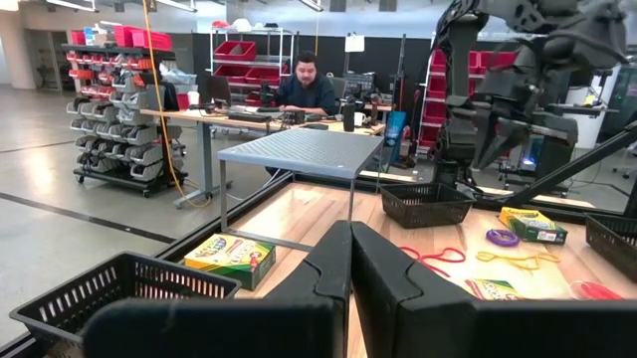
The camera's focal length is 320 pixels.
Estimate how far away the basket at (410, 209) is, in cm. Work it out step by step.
Actual span ≈ 16.6 cm
Edges: (383, 207), (471, 203)
Span in the image = √((471 - 383)² + (207 - 203)²) = 88 px
Depth = focal length × actual span / span in the image = 320 × 16.6 / 88 = 60.4 cm
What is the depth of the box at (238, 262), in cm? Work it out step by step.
Actual span ≈ 10.3 cm
Edges: (192, 251), (268, 269)
Span in the image = √((268 - 192)² + (269 - 251)²) = 78 px
Depth = focal length × actual span / span in the image = 320 × 10.3 / 78 = 42.3 cm
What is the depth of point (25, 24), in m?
4.892
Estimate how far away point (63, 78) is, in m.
5.169
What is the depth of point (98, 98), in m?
2.720
